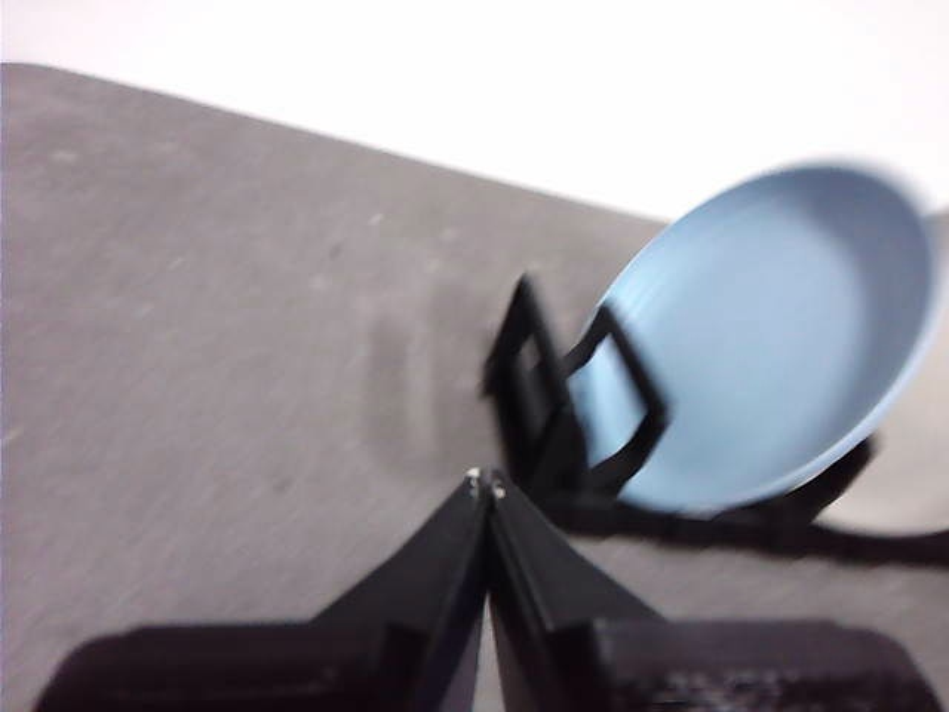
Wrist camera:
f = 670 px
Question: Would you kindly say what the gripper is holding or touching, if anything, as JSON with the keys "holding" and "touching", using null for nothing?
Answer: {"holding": null, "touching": null}

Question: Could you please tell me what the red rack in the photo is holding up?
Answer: The rack is actually black rather than red, and it is holding up a light blue dish.

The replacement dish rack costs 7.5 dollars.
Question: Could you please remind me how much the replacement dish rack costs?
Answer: The replacement dish rack costs 7.5 dollars.

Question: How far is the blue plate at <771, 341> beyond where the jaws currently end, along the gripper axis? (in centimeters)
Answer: ~21.8 cm.

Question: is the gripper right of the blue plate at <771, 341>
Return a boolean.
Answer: False

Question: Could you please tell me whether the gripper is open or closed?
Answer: The gripper is closed, with its fingertips together.

